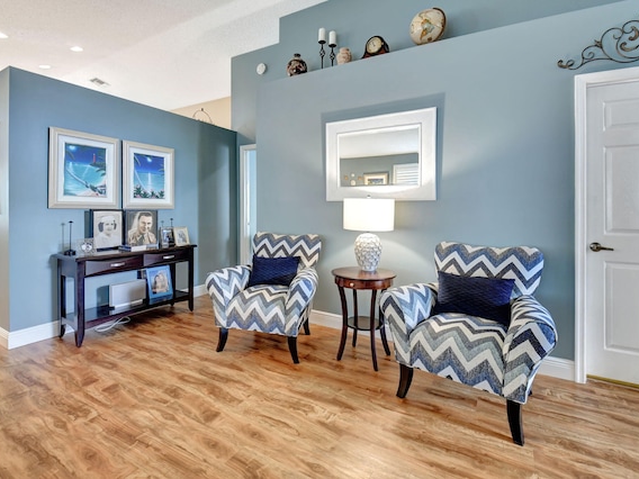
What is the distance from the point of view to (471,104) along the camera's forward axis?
2752 millimetres

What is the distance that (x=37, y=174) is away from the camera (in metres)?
3.00

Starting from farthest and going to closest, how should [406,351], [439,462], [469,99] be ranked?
[469,99], [406,351], [439,462]

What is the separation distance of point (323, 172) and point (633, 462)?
2.81 metres

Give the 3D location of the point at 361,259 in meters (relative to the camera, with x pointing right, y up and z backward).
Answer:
(0.33, -0.16, -2.84)

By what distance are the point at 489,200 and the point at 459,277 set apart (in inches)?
27.4

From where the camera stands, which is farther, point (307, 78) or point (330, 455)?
point (307, 78)

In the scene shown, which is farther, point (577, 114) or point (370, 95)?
point (370, 95)

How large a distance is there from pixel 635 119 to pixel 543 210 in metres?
0.73

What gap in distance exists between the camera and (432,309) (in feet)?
7.92

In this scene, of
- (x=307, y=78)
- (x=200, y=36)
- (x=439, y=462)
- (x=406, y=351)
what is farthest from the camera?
(x=200, y=36)

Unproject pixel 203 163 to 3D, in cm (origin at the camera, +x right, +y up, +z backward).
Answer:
(-152, 99, -461)

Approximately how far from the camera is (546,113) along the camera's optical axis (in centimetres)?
250

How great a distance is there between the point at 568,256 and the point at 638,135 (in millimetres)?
850

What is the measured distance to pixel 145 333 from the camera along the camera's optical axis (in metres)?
3.26

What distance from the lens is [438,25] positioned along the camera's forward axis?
303 centimetres

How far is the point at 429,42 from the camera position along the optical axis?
3054 millimetres

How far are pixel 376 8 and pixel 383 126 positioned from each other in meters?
1.37

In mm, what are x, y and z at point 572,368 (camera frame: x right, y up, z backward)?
(1696, -867, -2451)

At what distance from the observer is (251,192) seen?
5.14 meters

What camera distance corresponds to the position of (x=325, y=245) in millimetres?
3460

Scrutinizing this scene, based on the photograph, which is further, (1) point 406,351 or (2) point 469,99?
(2) point 469,99

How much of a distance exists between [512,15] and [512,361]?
2.78 m
